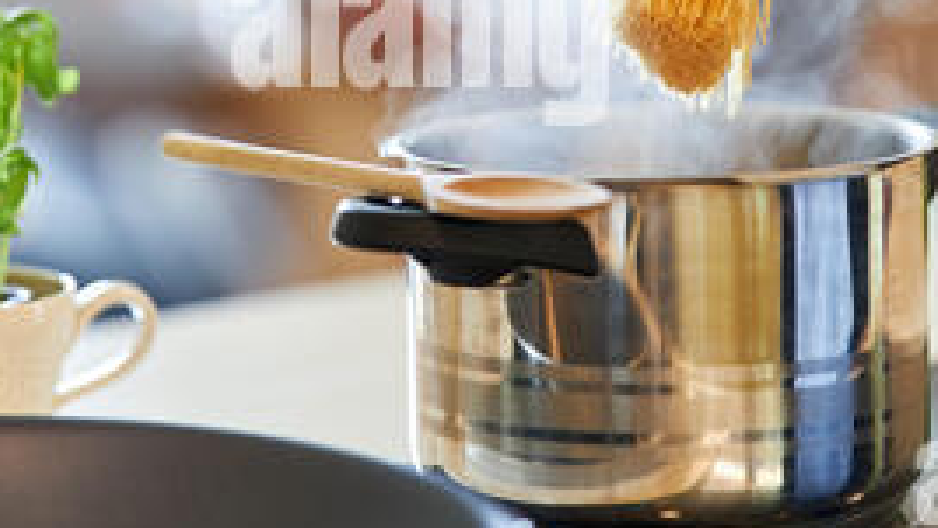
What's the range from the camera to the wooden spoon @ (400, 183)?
About 51.3 in

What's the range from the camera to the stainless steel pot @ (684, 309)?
About 51.5 in

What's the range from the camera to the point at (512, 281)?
About 51.9 in

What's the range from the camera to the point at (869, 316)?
About 53.0 in

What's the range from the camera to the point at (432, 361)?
About 53.9 in

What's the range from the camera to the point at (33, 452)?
About 48.0 in

